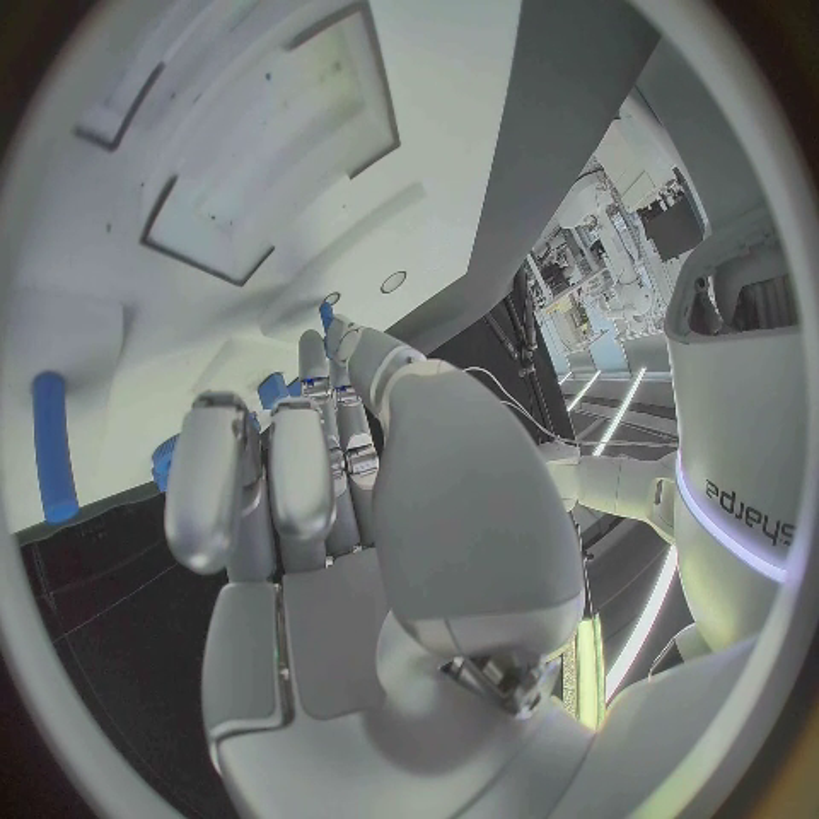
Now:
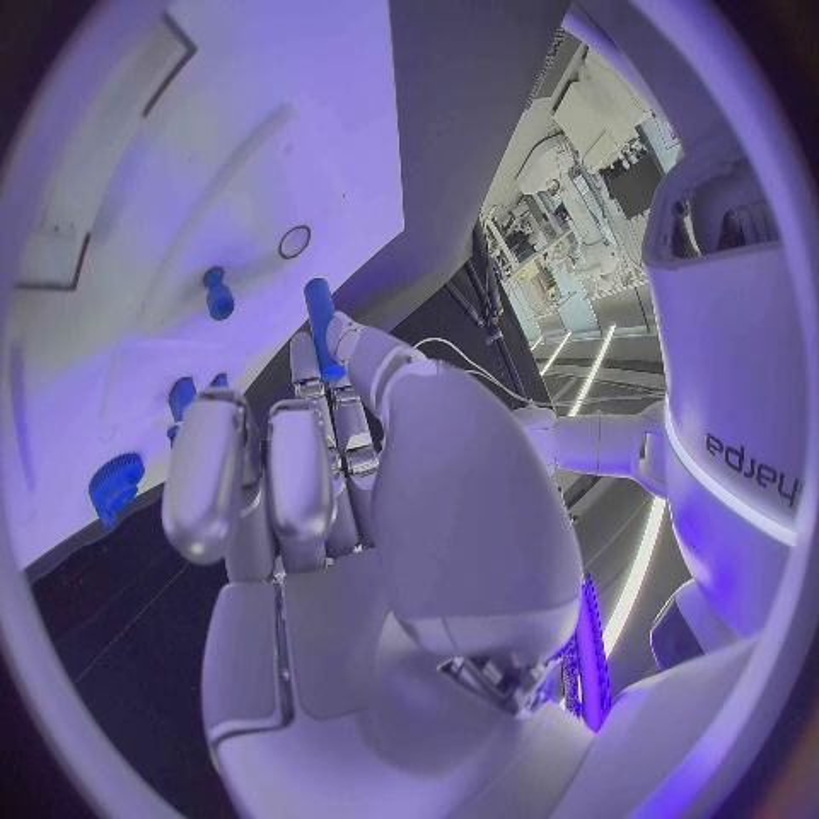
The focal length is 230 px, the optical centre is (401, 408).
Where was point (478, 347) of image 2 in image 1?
[512, 379]
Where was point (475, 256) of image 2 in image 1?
[515, 290]
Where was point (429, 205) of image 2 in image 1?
[489, 254]
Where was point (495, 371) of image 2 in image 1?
[526, 403]
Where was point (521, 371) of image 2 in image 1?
[550, 405]
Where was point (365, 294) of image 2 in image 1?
[422, 321]
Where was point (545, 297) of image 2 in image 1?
[576, 333]
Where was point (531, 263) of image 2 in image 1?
[565, 297]
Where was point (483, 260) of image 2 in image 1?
[523, 294]
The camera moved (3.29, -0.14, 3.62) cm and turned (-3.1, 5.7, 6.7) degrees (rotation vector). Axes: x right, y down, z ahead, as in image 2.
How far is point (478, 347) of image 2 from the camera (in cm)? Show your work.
In image 1: (512, 379)
Lens distortion: too large to triangulate
Depth by eye ≈ 62.0 cm
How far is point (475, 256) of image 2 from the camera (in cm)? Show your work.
In image 1: (515, 290)
Lens distortion: too large to triangulate
Depth by eye ≈ 56.7 cm
